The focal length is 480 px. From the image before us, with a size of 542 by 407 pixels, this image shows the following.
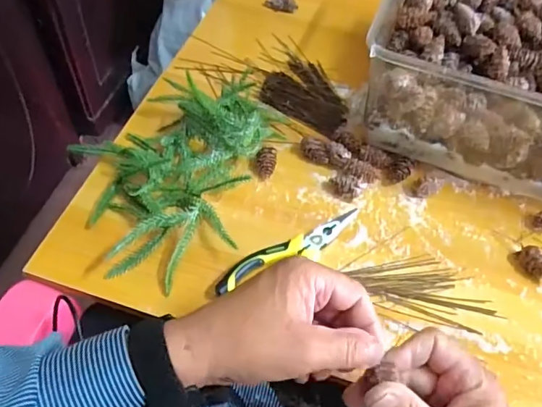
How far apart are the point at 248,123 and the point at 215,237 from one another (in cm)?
11.7

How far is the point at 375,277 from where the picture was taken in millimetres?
442

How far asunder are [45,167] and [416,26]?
0.75 m

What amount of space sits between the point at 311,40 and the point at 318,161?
0.22 metres

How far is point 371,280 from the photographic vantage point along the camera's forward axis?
43.9 cm

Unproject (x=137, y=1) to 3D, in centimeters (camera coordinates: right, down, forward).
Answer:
(-29.7, -44.9, 105.5)

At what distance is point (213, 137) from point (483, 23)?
1.078 feet

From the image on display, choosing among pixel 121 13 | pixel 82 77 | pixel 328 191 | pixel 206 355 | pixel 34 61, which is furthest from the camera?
pixel 121 13

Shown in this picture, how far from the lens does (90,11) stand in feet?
3.23

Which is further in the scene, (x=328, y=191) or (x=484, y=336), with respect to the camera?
(x=328, y=191)

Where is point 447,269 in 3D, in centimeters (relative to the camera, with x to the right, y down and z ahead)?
(16.9, 6.3, 45.4)

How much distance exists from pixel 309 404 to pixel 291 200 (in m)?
0.20

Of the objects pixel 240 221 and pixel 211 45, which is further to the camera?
pixel 211 45

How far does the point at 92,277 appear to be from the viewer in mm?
420

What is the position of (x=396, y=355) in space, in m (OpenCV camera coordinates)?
(0.084, 0.101, 0.315)

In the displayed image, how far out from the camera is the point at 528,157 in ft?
1.54

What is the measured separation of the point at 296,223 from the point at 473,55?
28.0 centimetres

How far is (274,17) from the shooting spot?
659 mm

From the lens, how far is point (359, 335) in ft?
0.97

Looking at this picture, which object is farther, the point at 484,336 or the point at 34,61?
the point at 34,61

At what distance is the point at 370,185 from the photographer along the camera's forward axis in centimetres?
50.4

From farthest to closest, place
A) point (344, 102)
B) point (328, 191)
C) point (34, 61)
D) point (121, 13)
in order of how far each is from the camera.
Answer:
1. point (121, 13)
2. point (34, 61)
3. point (344, 102)
4. point (328, 191)

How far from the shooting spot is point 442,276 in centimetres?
44.9
